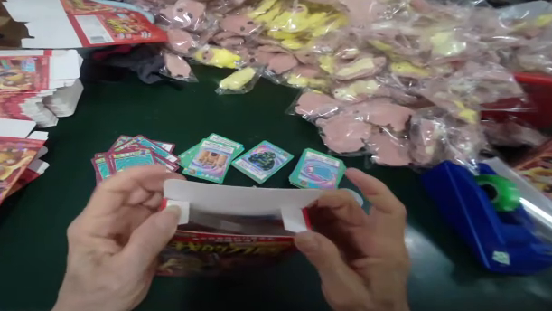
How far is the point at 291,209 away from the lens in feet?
0.726

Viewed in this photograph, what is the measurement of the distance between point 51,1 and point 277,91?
59.9 cm

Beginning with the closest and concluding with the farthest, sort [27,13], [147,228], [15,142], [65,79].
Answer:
[147,228]
[15,142]
[65,79]
[27,13]

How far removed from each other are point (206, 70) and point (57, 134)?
1.206 feet

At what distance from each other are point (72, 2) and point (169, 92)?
413 mm

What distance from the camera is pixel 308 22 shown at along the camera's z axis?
0.593m

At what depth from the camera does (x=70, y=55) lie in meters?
0.373

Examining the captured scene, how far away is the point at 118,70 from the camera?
49.3 cm

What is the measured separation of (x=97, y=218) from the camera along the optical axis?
17.1cm

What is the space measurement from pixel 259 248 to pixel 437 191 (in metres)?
0.350

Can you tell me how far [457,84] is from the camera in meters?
0.457

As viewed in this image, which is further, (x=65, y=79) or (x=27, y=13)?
(x=27, y=13)

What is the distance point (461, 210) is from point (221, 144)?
0.325 m

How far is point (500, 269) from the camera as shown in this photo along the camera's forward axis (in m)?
0.419

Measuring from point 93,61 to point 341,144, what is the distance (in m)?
0.508

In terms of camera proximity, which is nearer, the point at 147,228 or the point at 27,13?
the point at 147,228

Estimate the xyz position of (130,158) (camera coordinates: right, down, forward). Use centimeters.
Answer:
(-19.4, 0.9, 36.5)

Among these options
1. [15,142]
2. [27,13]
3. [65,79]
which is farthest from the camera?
[27,13]

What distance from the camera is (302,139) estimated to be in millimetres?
521

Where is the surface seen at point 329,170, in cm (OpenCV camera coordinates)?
(7.2, 2.5, 45.5)

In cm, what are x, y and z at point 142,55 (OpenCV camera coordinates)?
(-28.3, -28.1, 53.6)

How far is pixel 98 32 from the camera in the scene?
43.3 cm

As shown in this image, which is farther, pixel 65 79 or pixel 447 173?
pixel 447 173
